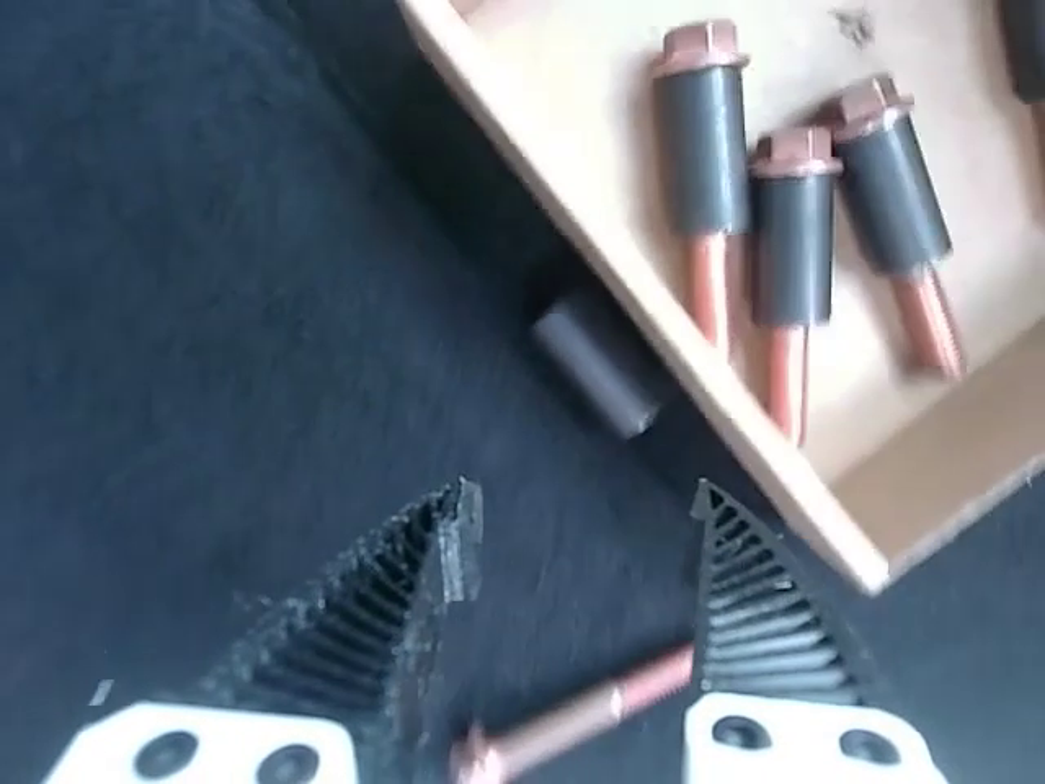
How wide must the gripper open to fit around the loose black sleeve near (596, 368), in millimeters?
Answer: 19 mm, roughly.
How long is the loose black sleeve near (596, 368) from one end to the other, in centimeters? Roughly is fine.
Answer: 4 cm, roughly.
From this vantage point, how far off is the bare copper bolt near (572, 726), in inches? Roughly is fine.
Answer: 8 in from the camera.
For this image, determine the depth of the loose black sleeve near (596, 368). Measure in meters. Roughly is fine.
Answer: Estimated at 0.18 m.
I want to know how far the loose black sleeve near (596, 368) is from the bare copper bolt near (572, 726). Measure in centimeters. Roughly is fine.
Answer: About 10 cm apart.
